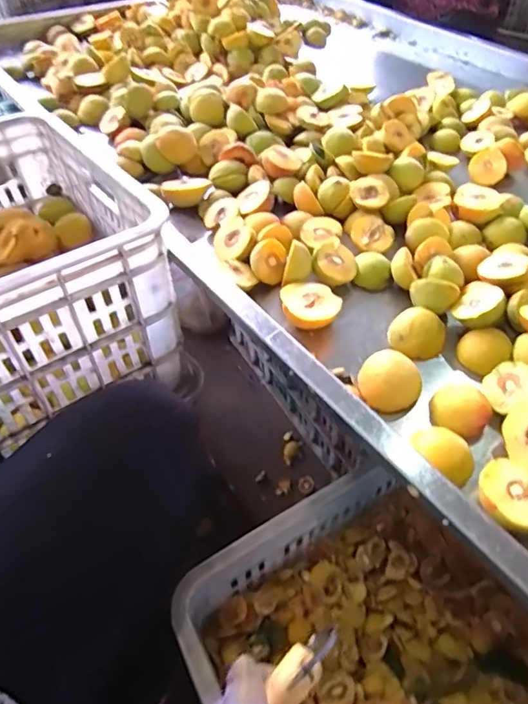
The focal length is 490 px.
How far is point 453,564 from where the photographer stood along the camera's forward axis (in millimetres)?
667

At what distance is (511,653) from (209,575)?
1.281ft

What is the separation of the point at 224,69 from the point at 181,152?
1.262 feet

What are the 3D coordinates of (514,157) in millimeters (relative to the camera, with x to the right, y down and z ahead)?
(436, -339, 788)

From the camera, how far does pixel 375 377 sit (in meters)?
0.521

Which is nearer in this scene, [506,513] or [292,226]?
[506,513]

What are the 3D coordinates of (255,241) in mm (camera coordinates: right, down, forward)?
(-9, -153, 659)

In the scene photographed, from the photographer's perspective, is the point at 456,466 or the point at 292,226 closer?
the point at 456,466

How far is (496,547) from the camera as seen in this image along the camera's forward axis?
383 mm

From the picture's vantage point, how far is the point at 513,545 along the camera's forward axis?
0.386 metres

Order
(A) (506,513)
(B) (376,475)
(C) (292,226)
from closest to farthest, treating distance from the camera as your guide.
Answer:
(A) (506,513) → (B) (376,475) → (C) (292,226)

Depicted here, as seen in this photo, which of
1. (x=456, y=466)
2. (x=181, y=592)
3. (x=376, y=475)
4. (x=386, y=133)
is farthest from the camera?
(x=386, y=133)

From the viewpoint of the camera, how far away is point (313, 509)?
592mm

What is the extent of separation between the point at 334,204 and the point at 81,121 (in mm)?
581

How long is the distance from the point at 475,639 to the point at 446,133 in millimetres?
830

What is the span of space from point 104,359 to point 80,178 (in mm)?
252

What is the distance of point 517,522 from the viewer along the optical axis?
0.411m

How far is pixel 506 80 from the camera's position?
1.146m

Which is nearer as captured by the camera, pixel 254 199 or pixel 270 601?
pixel 270 601

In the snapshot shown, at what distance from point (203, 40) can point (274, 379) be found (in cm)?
79.1

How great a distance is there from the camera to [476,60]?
3.880 feet

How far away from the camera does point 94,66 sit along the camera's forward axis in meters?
1.039

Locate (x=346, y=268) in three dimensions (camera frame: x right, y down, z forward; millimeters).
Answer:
(113, -113, 641)
